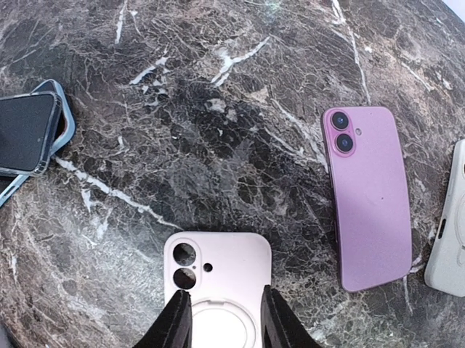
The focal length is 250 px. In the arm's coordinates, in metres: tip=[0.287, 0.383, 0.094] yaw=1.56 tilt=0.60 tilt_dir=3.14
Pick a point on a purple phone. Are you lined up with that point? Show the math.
Purple phone: pixel (364, 152)
Spot straight below the gripper: (227, 267)
Offset right in the image ≈ 0.107 m
Offset up in the image ≈ 0.079 m
Image right, in the arm's axes = (cos(yaw), sin(yaw)) = (cos(1.56), sin(1.56)) = (0.011, 1.000)
Image up, in the arm's axes = (-sin(yaw), cos(yaw)) = (-1.000, 0.011)
Move = offset right · image right + offset up · image up = 0.107 · (0.011, 1.000) + 0.079 · (-1.000, 0.011) = (-0.078, 0.108) m
Goal = tip + move = (0.287, 0.383) + (-0.078, 0.108) = (0.209, 0.491) m
Length of the move = √((-0.078)² + 0.108²) = 0.133 m
Lined up (within 0.02 m)? 0.133 ≥ 0.02, so no
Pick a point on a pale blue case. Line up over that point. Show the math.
Pale blue case: pixel (63, 139)
Spot straight below the gripper: (227, 267)
Offset right in the image ≈ -0.140 m
Offset up in the image ≈ 0.096 m
Image right, in the arm's axes = (cos(yaw), sin(yaw)) = (cos(1.56), sin(1.56)) = (0.011, 1.000)
Image up, in the arm's axes = (-sin(yaw), cos(yaw)) = (-1.000, 0.011)
Move = offset right · image right + offset up · image up = -0.140 · (0.011, 1.000) + 0.096 · (-1.000, 0.011) = (-0.098, -0.139) m
Goal = tip + move = (0.287, 0.383) + (-0.098, -0.139) = (0.189, 0.244) m
Length of the move = √((-0.098)² + (-0.139)²) = 0.170 m
Lined up to begin with (within 0.02 m)? 0.170 ≥ 0.02, so no
